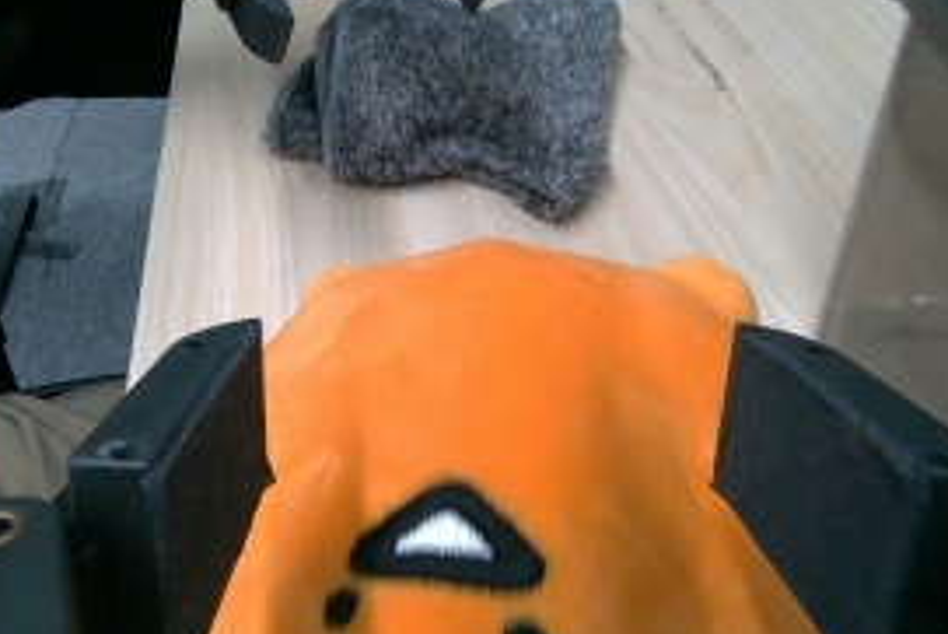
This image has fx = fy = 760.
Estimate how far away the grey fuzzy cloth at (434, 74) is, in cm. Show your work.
True size ≈ 12.6 cm
Opposite edges: (316, 52), (608, 108)
Size in the image = √((608 − 316)² + (108 − 52)²) = 297 px
Depth = focal length × true size ÷ size in the image = 760 × 12.6 ÷ 297 = 32.2 cm
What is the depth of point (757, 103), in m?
0.340
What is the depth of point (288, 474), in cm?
10.8
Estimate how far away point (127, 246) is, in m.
1.312
